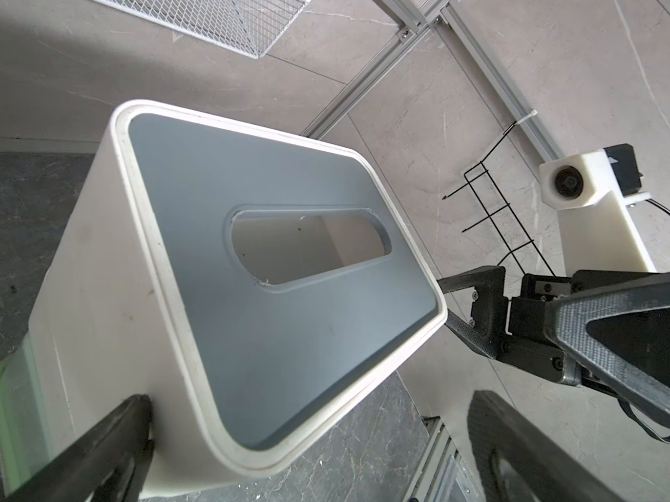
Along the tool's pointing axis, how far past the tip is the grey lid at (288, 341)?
2.0 cm
